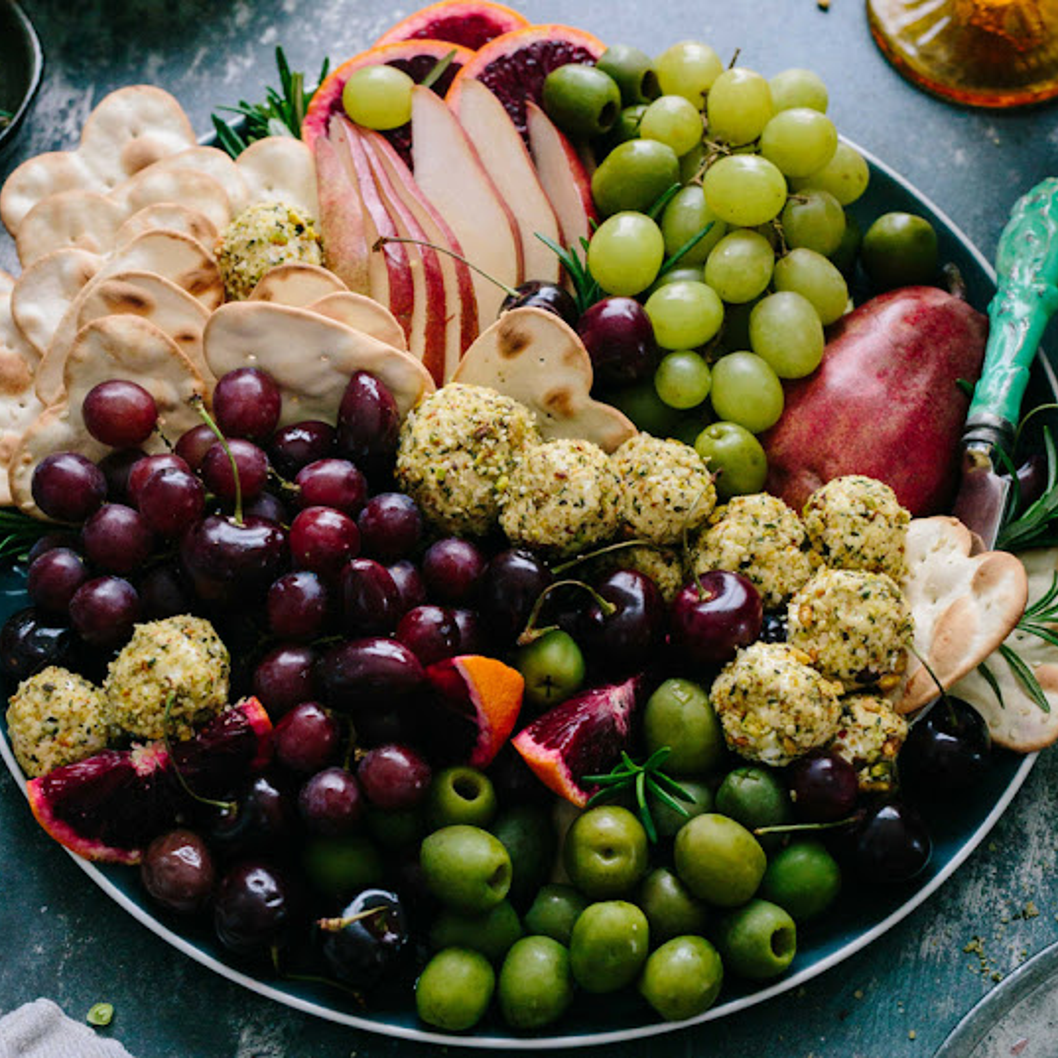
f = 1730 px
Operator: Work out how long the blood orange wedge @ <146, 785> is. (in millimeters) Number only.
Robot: 64
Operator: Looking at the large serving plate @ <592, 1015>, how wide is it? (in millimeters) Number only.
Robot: 250
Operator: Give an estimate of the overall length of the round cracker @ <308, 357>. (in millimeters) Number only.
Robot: 63
